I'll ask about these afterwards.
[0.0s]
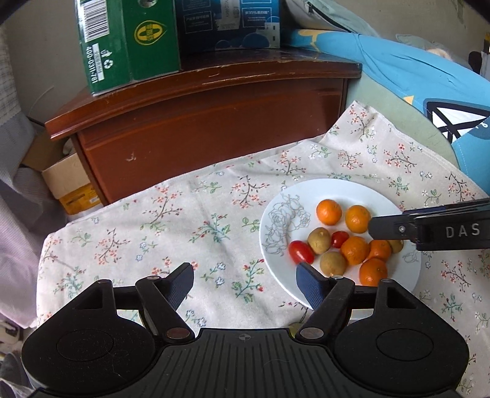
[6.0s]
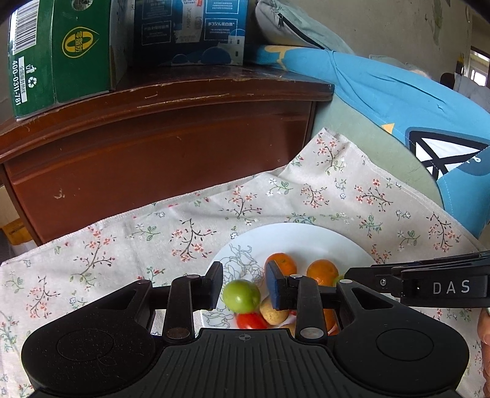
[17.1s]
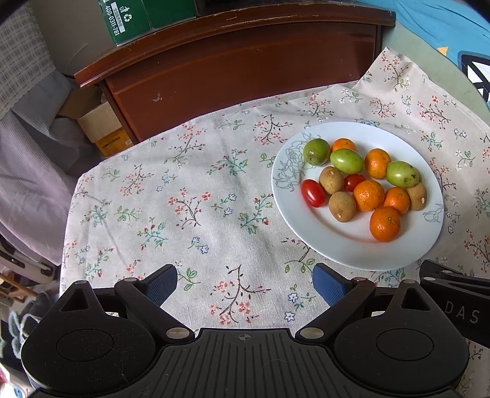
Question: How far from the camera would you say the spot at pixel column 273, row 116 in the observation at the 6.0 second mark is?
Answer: 30.1 centimeters

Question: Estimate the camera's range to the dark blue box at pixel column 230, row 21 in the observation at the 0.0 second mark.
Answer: 37.6 centimeters

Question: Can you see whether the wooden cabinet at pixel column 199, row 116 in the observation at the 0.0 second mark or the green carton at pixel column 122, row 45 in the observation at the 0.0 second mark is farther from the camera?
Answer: the wooden cabinet

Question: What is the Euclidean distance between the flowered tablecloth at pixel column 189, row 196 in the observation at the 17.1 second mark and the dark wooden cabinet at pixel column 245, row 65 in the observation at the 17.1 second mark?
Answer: 20.3 centimeters

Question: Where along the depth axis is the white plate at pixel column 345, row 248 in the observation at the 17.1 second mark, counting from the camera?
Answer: 18.9 centimeters

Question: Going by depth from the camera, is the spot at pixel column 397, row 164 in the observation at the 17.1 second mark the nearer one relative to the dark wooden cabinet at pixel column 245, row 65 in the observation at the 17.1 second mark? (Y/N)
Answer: Y

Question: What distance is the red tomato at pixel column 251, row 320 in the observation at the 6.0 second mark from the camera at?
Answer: 17.5 centimeters

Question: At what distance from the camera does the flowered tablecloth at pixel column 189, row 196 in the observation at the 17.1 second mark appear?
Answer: 26.6 centimeters

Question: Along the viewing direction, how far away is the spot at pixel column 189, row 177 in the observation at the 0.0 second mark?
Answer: 33.4 centimeters

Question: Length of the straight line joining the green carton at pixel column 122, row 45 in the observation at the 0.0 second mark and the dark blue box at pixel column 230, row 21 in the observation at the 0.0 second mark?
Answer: 32.6 centimeters

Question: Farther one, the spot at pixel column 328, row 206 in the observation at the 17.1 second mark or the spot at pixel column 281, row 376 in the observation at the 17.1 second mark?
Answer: the spot at pixel column 328, row 206 in the observation at the 17.1 second mark

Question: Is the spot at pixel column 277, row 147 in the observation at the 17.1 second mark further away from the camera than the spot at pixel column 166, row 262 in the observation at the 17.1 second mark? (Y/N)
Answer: Y

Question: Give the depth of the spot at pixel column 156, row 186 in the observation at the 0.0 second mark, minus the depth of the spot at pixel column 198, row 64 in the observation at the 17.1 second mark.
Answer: 6.3 centimeters

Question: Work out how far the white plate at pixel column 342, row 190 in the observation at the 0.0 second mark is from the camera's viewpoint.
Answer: 30.6 centimeters

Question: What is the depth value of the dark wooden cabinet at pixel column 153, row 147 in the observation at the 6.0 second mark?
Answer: 23.9 centimeters

